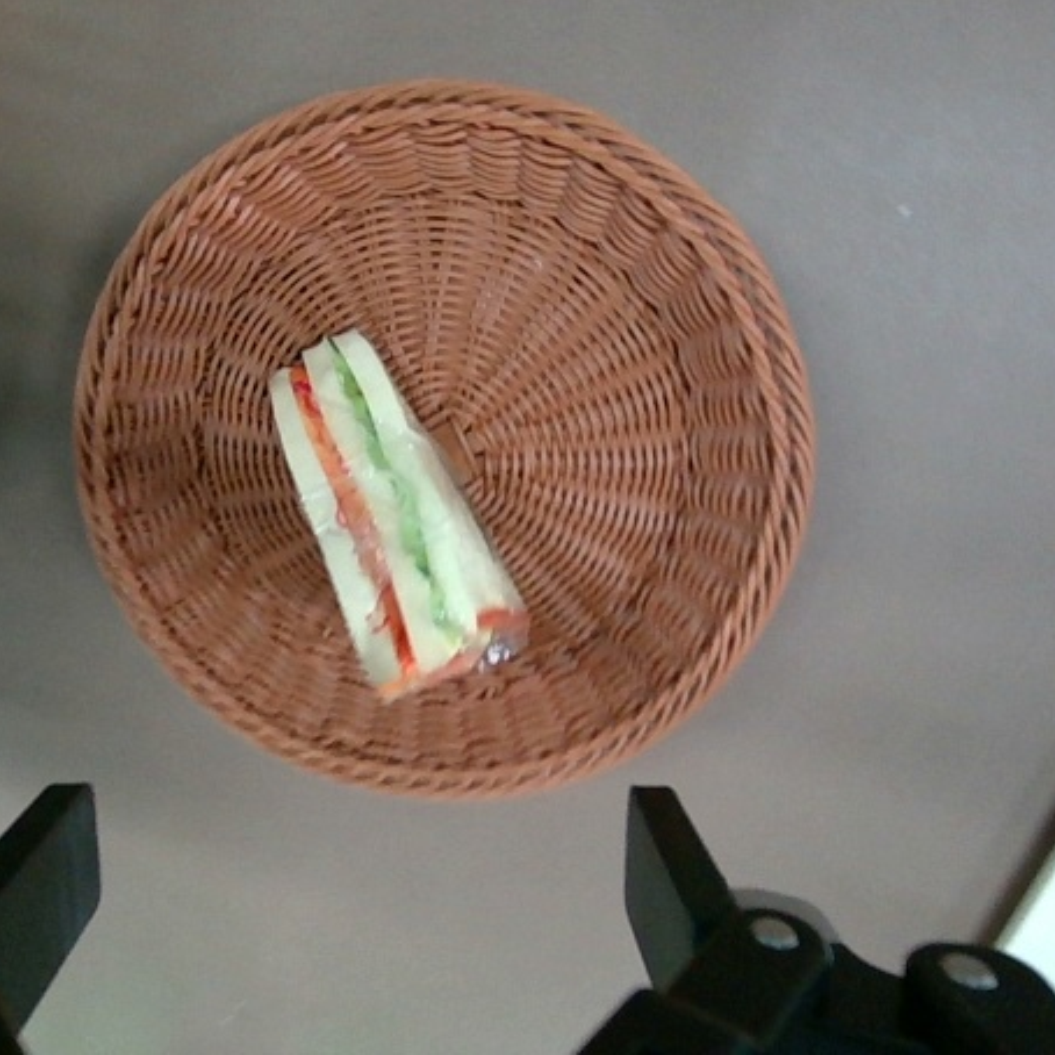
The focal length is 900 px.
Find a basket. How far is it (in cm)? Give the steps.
Pixel: (663, 379)
Opposite edges: (75, 440), (812, 440)
Size in pixels = 812 - 75 = 737 px
Physical size ≈ 29.0 cm
Distance from the camera = focal length · physical size / size in pixels = 900 · 29.0 / 737 = 35.4 cm
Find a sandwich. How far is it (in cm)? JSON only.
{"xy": [391, 517], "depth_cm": 32.3}
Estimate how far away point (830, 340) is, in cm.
37.9
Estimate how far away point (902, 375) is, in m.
0.381
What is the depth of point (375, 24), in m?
0.359
